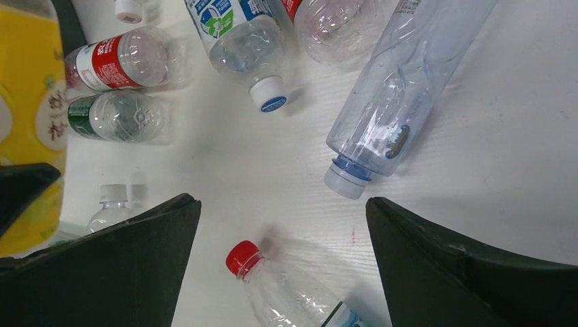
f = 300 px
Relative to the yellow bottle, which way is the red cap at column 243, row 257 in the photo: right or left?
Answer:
right
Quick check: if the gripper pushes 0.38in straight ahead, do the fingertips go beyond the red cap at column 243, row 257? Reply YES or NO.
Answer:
NO
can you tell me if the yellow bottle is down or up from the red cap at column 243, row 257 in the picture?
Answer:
up
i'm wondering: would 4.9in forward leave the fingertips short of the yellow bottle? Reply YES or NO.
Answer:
NO
